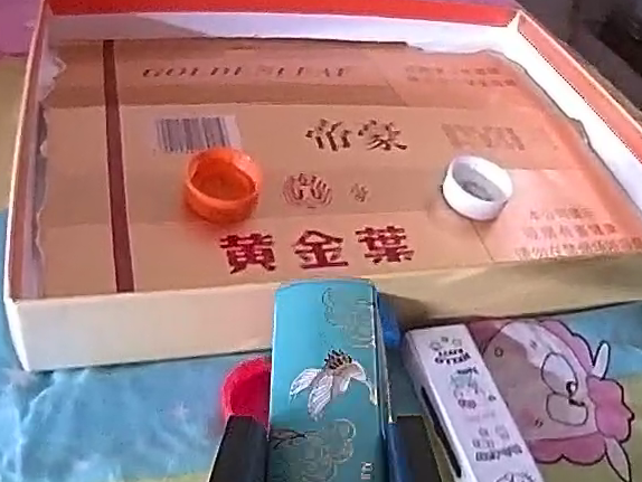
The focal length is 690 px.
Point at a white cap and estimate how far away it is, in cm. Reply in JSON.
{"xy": [478, 188], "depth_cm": 31.5}
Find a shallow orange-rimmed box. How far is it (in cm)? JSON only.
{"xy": [142, 331], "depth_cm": 20.5}
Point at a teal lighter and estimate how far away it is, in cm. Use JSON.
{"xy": [327, 376], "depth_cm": 12.9}
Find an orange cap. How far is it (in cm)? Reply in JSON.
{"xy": [220, 186], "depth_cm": 27.7}
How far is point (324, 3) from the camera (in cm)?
38.7
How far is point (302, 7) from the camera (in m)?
0.39
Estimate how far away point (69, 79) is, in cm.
32.1
